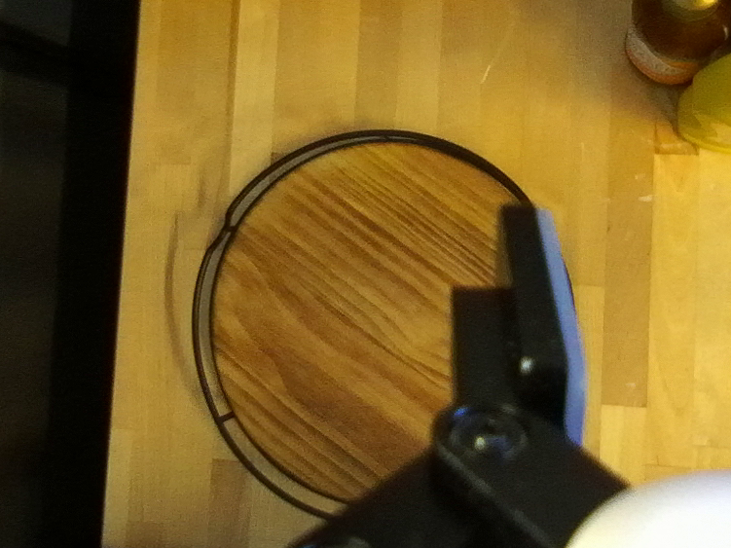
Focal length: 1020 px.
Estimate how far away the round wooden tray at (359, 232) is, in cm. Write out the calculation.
Real size ≈ 24.1 cm
Opposite edges: (263, 482), (406, 133)
Apparent size = √((406 - 263)² + (482 - 133)²) = 377 px
Distance = focal length · real size / apparent size = 1020 · 24.1 / 377 = 65.2 cm
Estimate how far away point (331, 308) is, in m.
0.653
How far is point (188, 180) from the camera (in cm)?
70.0
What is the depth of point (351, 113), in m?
0.688
